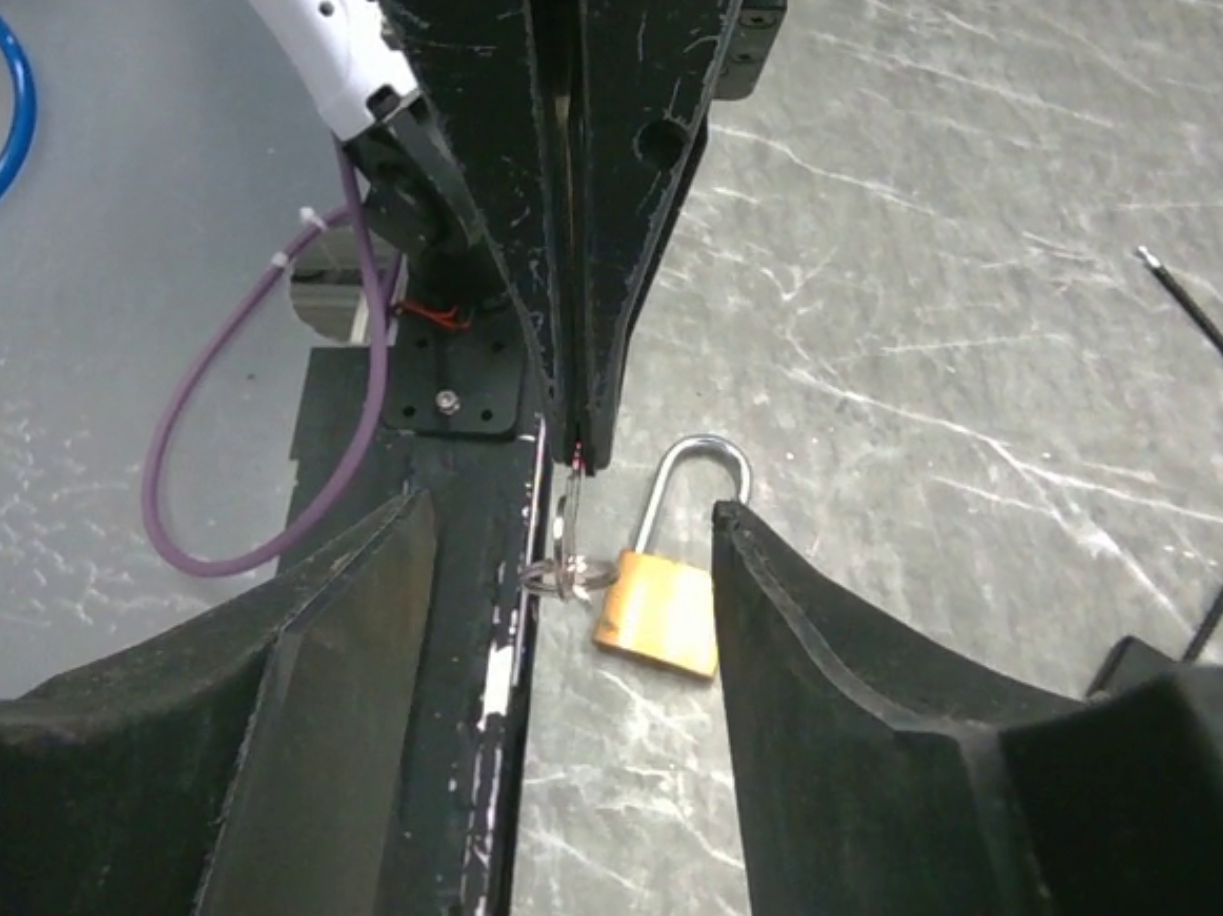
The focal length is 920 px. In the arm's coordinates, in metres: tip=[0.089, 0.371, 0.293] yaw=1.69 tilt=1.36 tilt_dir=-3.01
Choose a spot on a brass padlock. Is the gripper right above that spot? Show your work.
Brass padlock: at (655, 622)
Where the gripper would land: (621, 752)
Error right in the image ~ 0.016 m
Error up in the image ~ 0.052 m
Image right, in the arm's axes = (cos(yaw), sin(yaw)) = (cos(1.69), sin(1.69)) = (-0.119, 0.993)
Image up, in the arm's axes = (-sin(yaw), cos(yaw)) = (-0.993, -0.119)
Move = error right * image right + error up * image up = 0.016 * (-0.119, 0.993) + 0.052 * (-0.993, -0.119) = (-0.054, 0.010) m
Target = tip + move = (0.089, 0.371) + (-0.054, 0.010) = (0.035, 0.381) m
Length of the move = sqrt((-0.054)**2 + 0.010**2) = 0.055 m
Lined up (within 0.02 m)? 0.055 >= 0.02, so no
